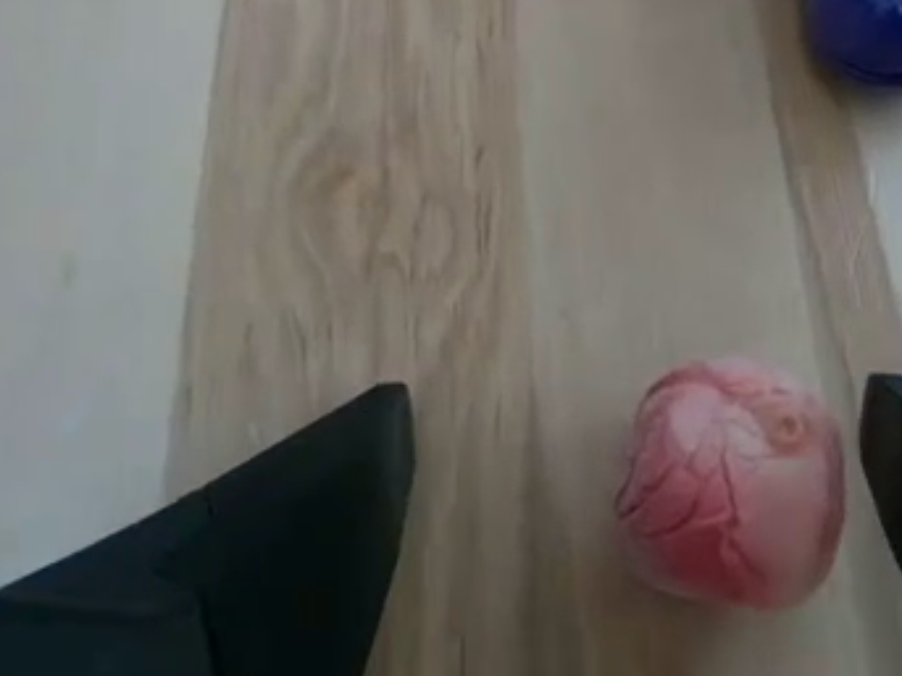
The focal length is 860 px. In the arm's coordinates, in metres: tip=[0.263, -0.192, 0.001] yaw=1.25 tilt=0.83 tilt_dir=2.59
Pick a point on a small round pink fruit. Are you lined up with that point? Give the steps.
Small round pink fruit: pixel (735, 482)
Where the gripper would land if lowered straight down: (631, 417)
Error right in the picture: about 0.009 m
Error up in the picture: about -0.010 m
Picture right, in the arm's axes = (cos(yaw), sin(yaw)) = (cos(1.25), sin(1.25)) = (0.315, 0.949)
Picture up, in the arm's axes = (-sin(yaw), cos(yaw)) = (-0.949, 0.315)
Move = error right * picture right + error up * picture up = 0.009 * (0.315, 0.949) + (-0.010) * (-0.949, 0.315) = (0.012, 0.005) m
Goal = tip + move = (0.263, -0.192) + (0.012, 0.005) = (0.275, -0.187) m
Length of the move = sqrt(0.012^2 + 0.005^2) = 0.013 m
Lined up (within 0.02 m)? 0.013 < 0.02, so yes
